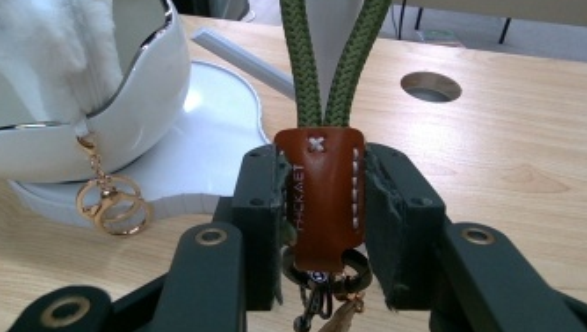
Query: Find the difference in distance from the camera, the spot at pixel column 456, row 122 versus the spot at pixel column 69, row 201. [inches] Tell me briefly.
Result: by 3.1 inches
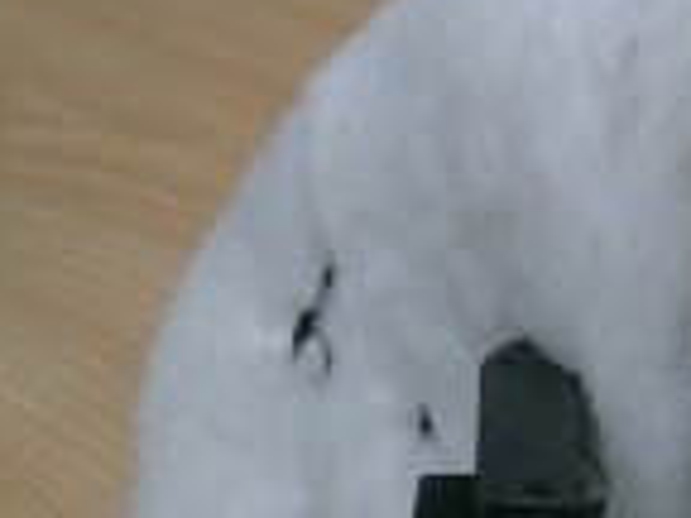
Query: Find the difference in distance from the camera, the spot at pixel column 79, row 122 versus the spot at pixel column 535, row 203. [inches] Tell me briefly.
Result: by 9.7 inches
